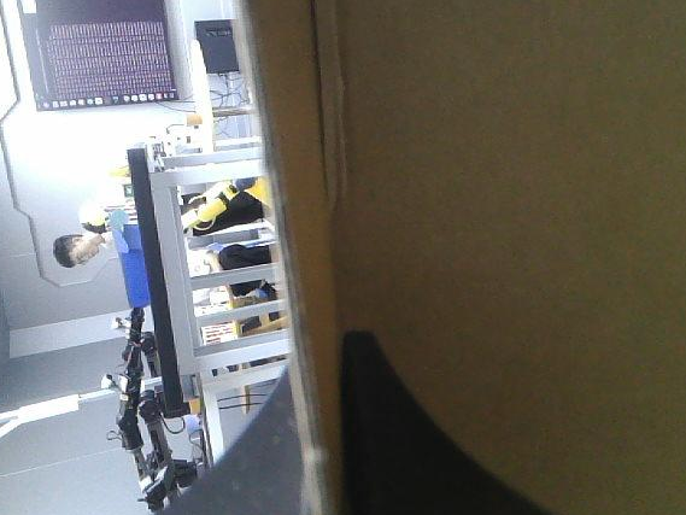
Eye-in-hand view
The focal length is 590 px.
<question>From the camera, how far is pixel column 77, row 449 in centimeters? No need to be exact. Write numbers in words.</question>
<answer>Three hundred twenty-four centimetres.</answer>
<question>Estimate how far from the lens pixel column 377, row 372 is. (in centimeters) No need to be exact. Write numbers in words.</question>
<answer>Ten centimetres.</answer>
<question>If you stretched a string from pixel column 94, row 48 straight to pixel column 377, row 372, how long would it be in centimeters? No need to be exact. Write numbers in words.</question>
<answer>Four hundred thirty-two centimetres.</answer>
